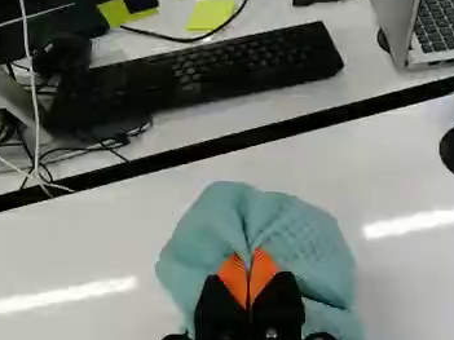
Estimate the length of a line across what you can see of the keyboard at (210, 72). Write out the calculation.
True size: about 43.7 cm
Opposite edges: (47, 114), (331, 41)
Size in pixels = sqrt((331 - 47)^2 + (114 - 41)^2) = 293 px
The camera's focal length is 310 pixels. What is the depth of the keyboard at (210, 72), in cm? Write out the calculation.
Distance = focal length * true size / size in pixels = 310 * 43.7 / 293 = 46.2 cm
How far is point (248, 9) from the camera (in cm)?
55.4
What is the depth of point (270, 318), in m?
0.132
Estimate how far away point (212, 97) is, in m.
0.454
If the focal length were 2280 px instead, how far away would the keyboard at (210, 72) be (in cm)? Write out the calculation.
Distance = focal length * true size / size in pixels = 2280 * 43.7 / 293 = 340.1 cm
